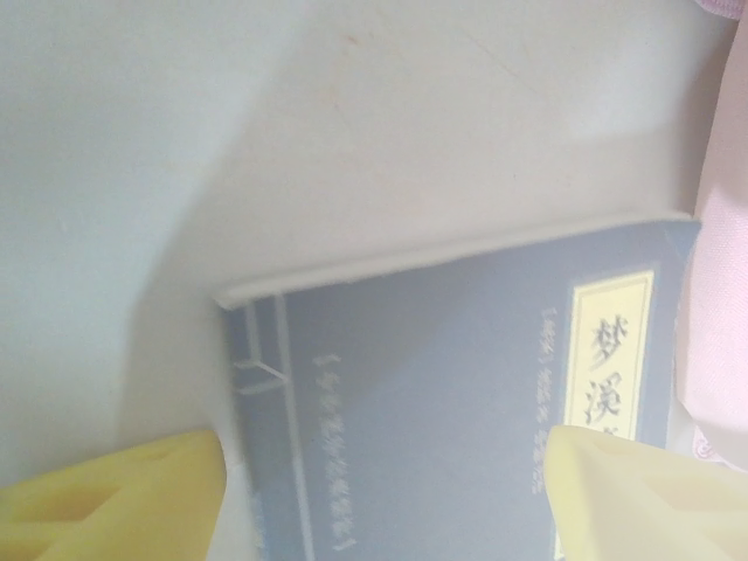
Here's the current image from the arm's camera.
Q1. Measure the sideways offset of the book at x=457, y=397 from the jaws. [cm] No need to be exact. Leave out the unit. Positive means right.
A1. +2

